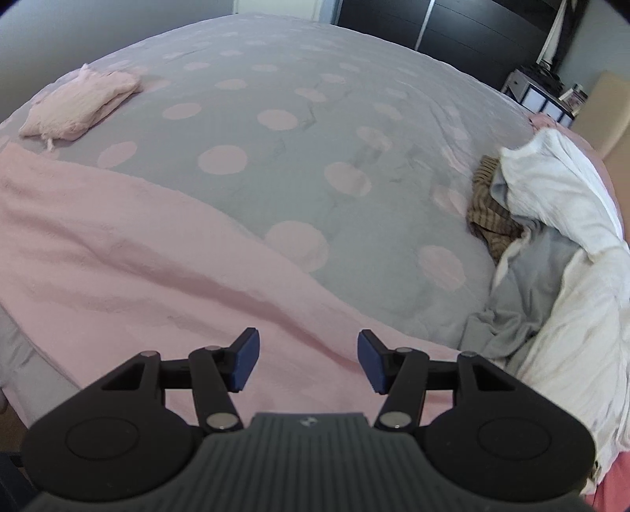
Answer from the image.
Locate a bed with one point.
(315, 138)
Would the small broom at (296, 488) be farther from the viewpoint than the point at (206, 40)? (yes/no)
I'd need a view that shows the small broom, and this one doesn't.
